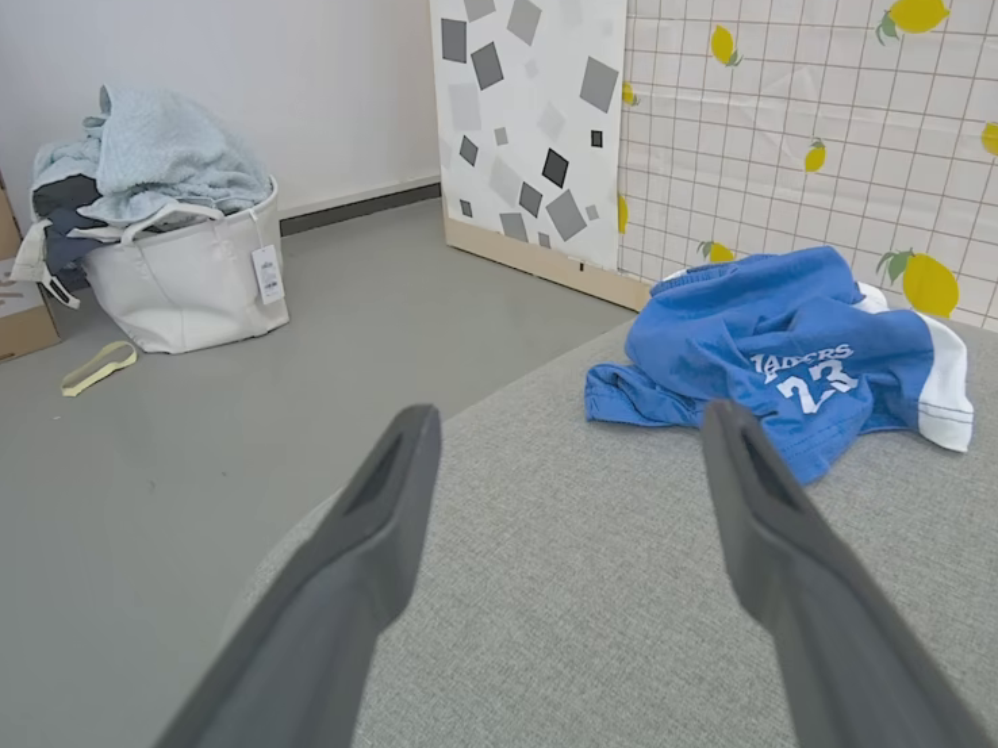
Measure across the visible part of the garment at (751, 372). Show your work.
Physical size ≈ 20.3 cm
Endpoints: (585, 393), (963, 346)
Size in pixels = √((963 − 585)² + (393 − 346)²) = 381 px
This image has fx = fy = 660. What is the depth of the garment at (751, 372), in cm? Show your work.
Depth = focal length × physical size ÷ size in pixels = 660 × 20.3 ÷ 381 = 35.2 cm
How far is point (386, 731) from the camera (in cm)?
23.4
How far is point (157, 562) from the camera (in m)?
0.781
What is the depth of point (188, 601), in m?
0.732
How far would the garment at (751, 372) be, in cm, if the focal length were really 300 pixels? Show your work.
Depth = focal length × physical size ÷ size in pixels = 300 × 20.3 ÷ 381 = 16.0 cm
